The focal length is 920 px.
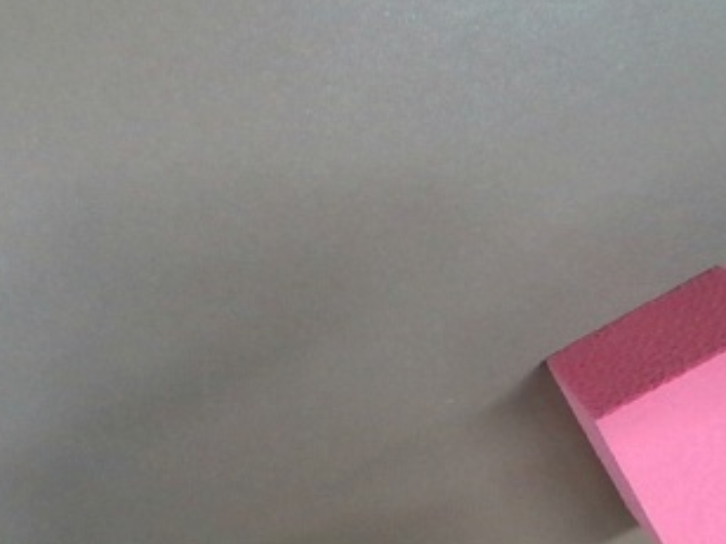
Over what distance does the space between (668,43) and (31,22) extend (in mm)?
180

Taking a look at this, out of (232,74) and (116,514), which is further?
(116,514)

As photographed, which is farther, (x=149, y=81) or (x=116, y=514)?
(x=116, y=514)

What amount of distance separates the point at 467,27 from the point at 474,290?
76 millimetres

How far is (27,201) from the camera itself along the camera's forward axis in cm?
27.4

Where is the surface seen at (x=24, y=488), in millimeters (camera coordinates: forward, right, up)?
(290, -110, -71)

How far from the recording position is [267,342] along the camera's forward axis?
282 mm

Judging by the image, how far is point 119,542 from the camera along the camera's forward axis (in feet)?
0.964

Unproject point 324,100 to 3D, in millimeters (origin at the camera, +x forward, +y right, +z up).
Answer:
(269, -11, 49)

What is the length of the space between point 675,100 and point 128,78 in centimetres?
15.7

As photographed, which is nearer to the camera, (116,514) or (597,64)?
(597,64)

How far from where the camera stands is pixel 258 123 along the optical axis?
0.270 m

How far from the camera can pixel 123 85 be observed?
26.8cm

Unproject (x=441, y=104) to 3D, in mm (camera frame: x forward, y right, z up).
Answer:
(270, 23, 48)

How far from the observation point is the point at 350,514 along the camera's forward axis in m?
0.293

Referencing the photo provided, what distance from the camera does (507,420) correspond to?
0.287 metres

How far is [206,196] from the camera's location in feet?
0.899

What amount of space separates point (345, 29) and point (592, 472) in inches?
6.16

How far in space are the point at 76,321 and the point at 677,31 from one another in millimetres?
196

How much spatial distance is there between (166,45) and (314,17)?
0.043 metres

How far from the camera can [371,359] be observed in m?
0.283
